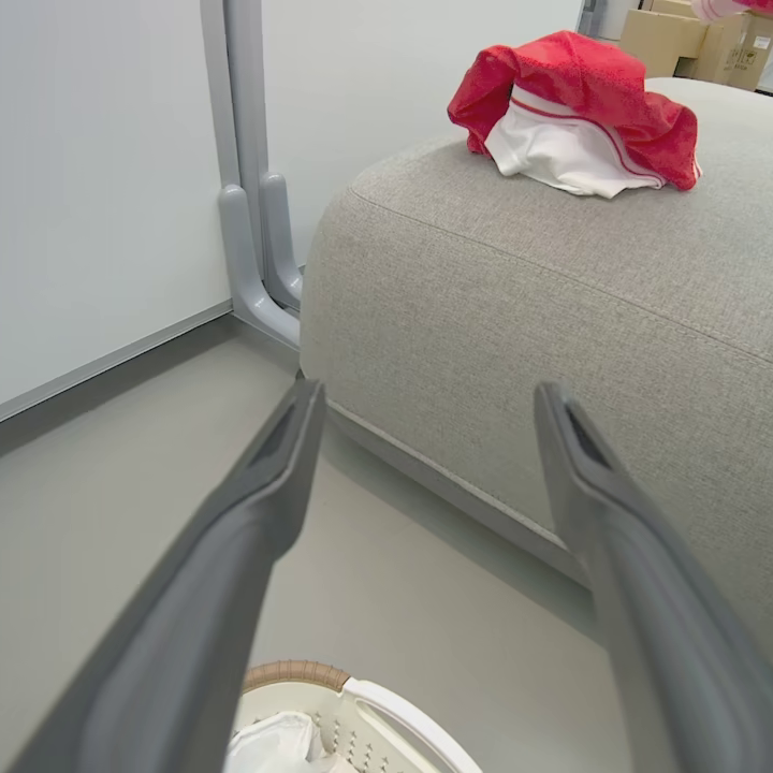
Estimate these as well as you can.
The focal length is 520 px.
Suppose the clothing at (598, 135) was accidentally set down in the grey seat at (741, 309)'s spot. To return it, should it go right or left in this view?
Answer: left
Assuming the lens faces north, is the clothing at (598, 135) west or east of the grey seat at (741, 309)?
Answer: west
